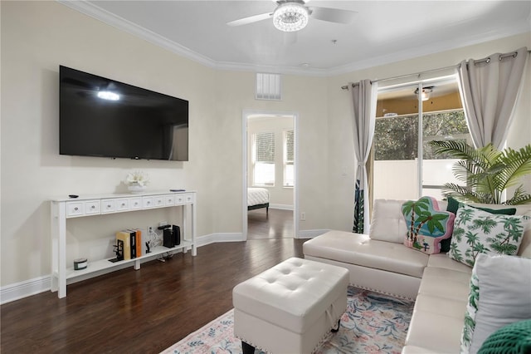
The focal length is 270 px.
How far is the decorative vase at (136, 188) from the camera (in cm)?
325.2
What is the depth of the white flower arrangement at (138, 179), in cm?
327.1
